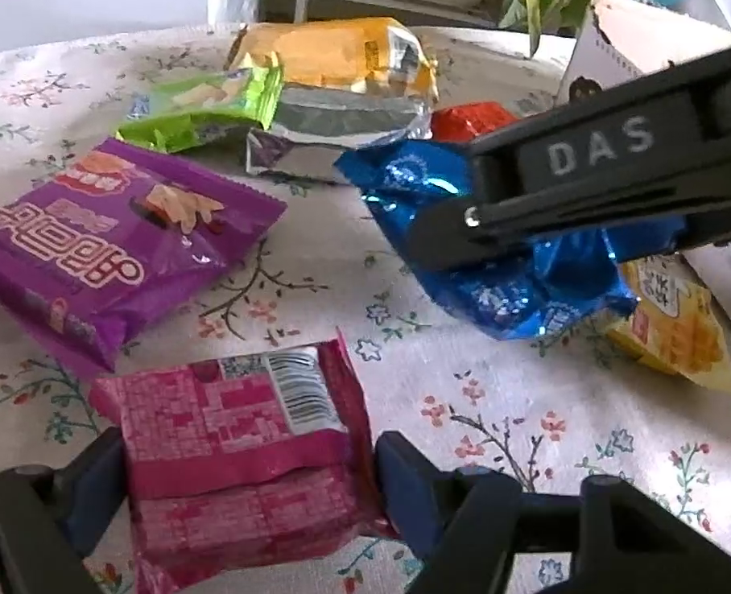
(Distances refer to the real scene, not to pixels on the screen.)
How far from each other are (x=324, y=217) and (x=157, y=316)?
0.092m

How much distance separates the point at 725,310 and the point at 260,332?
0.226 m

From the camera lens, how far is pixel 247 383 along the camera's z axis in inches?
5.20

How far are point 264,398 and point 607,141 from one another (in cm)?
8.8

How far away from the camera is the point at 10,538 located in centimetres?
6.6

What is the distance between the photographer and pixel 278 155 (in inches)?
10.19

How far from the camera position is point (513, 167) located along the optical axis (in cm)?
10.7

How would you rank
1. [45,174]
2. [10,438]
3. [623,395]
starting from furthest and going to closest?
[45,174] → [623,395] → [10,438]

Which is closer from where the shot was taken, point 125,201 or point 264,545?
point 264,545

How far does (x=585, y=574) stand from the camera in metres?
0.068

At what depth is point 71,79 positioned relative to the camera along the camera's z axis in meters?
0.327

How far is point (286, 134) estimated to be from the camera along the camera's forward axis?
0.834 feet

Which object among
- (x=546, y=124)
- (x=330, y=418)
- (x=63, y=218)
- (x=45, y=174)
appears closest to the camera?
(x=546, y=124)

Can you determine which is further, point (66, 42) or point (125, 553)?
point (66, 42)

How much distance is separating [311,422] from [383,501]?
0.076ft

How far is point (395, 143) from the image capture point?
0.639ft

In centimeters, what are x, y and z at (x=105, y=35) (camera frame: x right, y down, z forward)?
(-19.5, -20.7, 40.2)

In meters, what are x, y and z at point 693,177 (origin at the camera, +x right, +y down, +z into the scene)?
(0.056, -0.019, 0.088)

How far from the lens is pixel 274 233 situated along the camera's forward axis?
0.242 meters

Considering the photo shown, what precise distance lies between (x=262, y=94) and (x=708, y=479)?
25.8 centimetres

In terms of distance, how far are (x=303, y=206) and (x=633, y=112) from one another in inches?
7.25

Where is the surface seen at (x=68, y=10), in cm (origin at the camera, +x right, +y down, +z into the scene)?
(-21.9, -22.5, 38.2)

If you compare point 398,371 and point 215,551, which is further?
point 398,371
